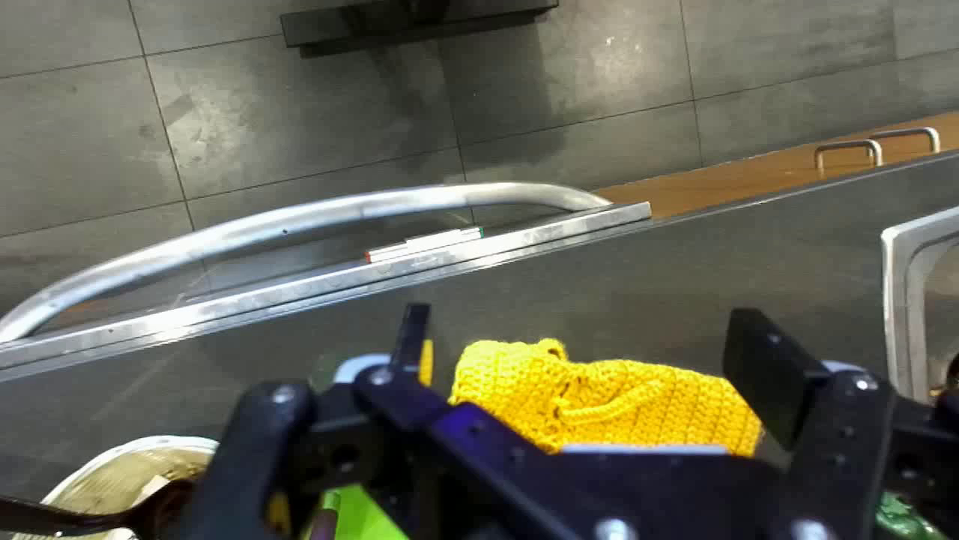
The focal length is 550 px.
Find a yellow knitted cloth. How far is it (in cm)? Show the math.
Position in the image: (637, 423)
Opposite edges: (455, 373), (758, 441)
Span in the image = sqrt((758 - 455)^2 + (441 - 373)^2) = 311 px
Physical span: about 25.0 cm
Distance = focal length * physical span / span in the image = 550 * 25.0 / 311 = 44.2 cm
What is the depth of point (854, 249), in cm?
50.0
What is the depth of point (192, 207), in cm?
117.6
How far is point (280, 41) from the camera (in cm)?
116.8
